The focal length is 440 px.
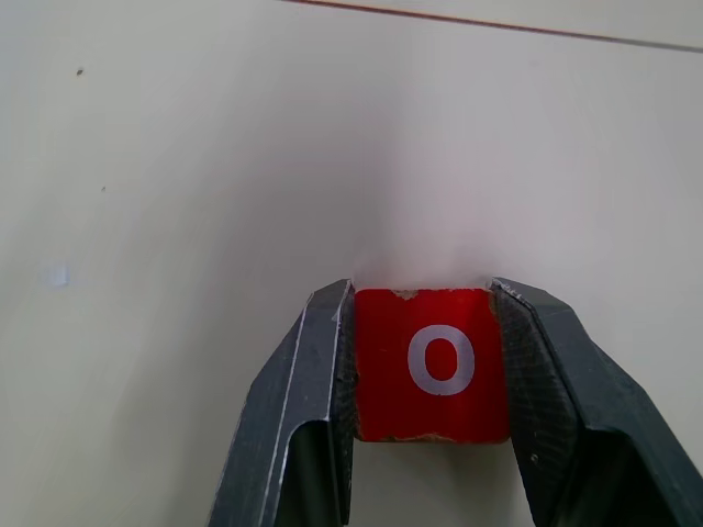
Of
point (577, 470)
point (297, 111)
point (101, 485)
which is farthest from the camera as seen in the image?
point (297, 111)

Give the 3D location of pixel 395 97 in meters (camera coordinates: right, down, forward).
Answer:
(0.014, -0.048, 0.124)

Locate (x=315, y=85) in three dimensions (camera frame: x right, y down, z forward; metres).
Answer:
(-0.009, -0.052, 0.125)

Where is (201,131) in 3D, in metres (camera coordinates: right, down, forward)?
(-0.040, -0.037, 0.120)

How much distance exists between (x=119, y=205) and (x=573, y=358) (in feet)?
0.358

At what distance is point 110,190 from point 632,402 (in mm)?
122

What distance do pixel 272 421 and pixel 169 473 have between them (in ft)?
0.144

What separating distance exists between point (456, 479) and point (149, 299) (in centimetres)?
7.9

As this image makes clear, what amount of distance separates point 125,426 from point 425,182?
0.091 metres

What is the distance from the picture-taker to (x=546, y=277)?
100 millimetres

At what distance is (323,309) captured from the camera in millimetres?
85

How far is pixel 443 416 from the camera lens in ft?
0.297

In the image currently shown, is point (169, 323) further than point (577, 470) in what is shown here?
Yes

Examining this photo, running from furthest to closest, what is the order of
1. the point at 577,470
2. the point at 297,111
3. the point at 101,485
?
the point at 297,111 > the point at 101,485 > the point at 577,470

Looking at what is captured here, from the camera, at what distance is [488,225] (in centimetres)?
10.7

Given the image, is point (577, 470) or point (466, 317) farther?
point (466, 317)

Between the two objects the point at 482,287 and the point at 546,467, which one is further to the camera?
the point at 482,287

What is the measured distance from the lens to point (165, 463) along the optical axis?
0.295ft

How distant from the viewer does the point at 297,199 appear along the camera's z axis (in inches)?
4.42

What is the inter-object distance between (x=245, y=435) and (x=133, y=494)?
0.047 metres

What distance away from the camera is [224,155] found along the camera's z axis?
4.63 inches

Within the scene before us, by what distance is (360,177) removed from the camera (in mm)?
114

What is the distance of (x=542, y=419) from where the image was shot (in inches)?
2.71
